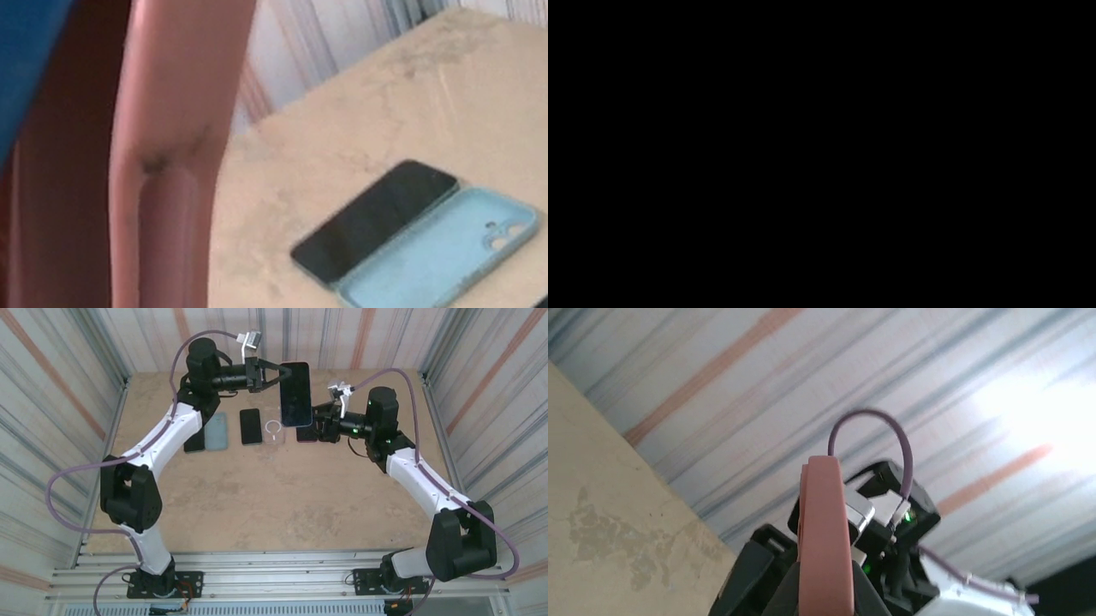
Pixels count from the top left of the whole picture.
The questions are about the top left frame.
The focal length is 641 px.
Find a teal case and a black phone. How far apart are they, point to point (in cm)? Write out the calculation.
Teal case: at (441, 260), depth ≈ 48.0 cm
Black phone: at (377, 222), depth ≈ 53.8 cm
Offset across the image ≈ 4.3 cm
Depth offset = 53.8 − 48.0 = 5.8 cm
Total distance = √(offset across the image² + depth offset²) = √(4.3² + 5.8²) = 7.2 cm
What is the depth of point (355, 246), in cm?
52.6
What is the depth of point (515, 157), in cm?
54.3
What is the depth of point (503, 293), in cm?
43.9
